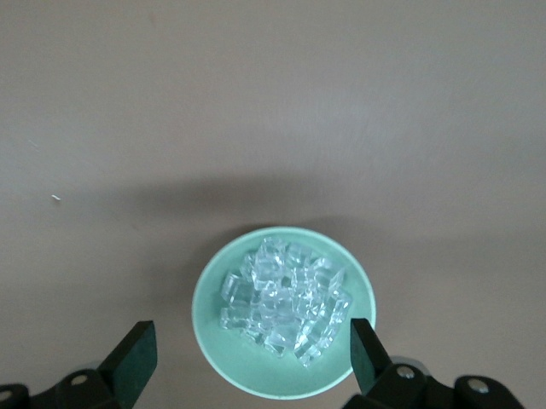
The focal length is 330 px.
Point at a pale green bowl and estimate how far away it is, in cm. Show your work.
Pixel: (266, 375)
Edges: (243, 389), (320, 234)
Size in pixels = sqrt((320 - 243)^2 + (389 - 234)^2) = 173 px
Physical size: about 13.4 cm
Distance = focal length * physical size / size in pixels = 330 * 13.4 / 173 = 25.6 cm
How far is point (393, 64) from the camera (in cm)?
26.5
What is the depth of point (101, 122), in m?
0.277
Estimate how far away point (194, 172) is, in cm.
28.1
